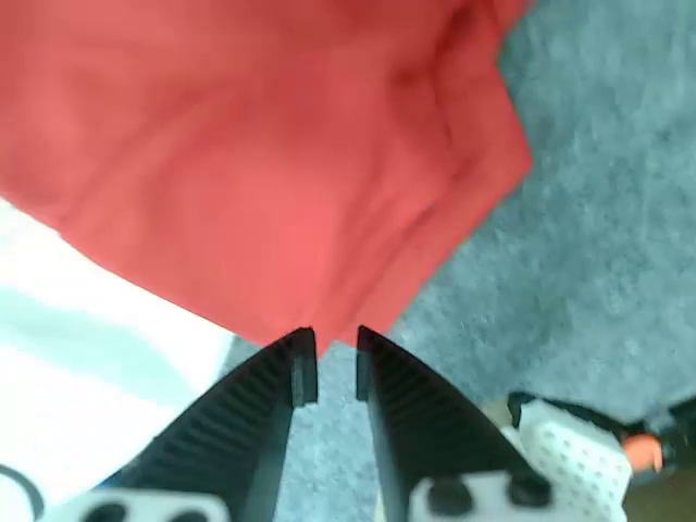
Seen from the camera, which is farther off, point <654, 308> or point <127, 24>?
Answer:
point <654, 308>
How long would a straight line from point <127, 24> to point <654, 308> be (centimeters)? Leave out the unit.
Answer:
23.3
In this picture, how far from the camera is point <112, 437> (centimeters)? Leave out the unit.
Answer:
17.9
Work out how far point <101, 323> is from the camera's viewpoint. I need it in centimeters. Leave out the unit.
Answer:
17.2
